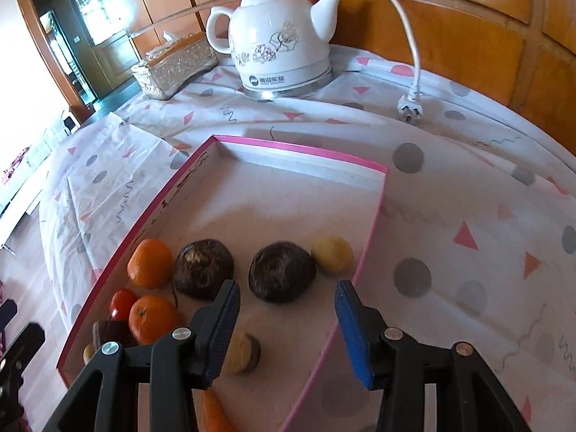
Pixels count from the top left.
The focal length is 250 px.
### which way does the patterned cloth near (x=494, y=248) need to move to get to the tissue box near (x=166, y=68)? left or right?
A) left
B) right
A) left

### In the robot's view, is the round dark brown fruit near (x=282, y=270) wider than 6 centimeters?
A) Yes
B) No
B) No

### Locate the patterned cloth near (x=494, y=248) first; is the tomato near (x=124, y=299) on its left or right side in the image?
A) left
B) right
A) left

### If the robot picked up the round dark brown fruit near (x=282, y=270) and carried it to the tissue box near (x=166, y=68), would that object end up farther from the camera or closer to it than where it started?
A) closer
B) farther
B) farther

### Imagine the robot picked up the tray near (x=243, y=193) and placed it at the tissue box near (x=166, y=68). Would it have moved the object closer to the camera or farther from the camera?
A) farther
B) closer
A) farther

### Which direction on screen, down or up, brings the patterned cloth near (x=494, y=248) to the tissue box near (x=166, y=68)?
A) up
B) down
A) up

